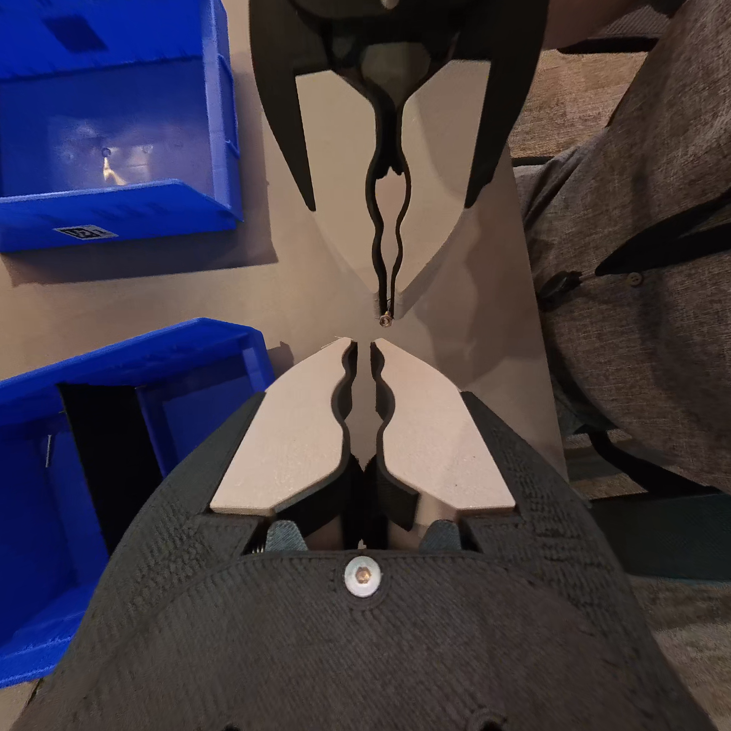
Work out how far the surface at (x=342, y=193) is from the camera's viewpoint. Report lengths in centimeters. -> ~11.8 cm
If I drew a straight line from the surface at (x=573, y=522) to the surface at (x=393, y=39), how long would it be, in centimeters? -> ~14.9 cm
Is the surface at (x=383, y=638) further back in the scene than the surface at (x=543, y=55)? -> no
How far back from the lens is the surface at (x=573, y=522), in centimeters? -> ~6.1 cm
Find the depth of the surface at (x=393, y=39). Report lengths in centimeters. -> ~10.2 cm
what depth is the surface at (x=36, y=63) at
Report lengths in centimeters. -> ~31.3 cm
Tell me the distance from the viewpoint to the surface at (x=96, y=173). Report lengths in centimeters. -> ~32.4 cm
